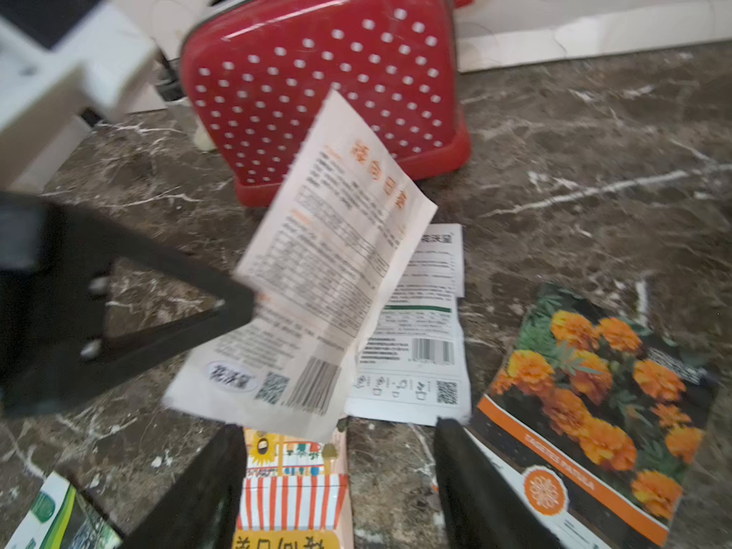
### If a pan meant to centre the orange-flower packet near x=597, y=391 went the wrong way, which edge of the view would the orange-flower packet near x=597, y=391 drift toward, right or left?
right

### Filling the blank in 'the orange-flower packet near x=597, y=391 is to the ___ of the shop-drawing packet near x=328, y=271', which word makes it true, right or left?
right

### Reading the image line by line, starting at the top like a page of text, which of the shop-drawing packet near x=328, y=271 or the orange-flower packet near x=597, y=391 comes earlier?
the shop-drawing packet

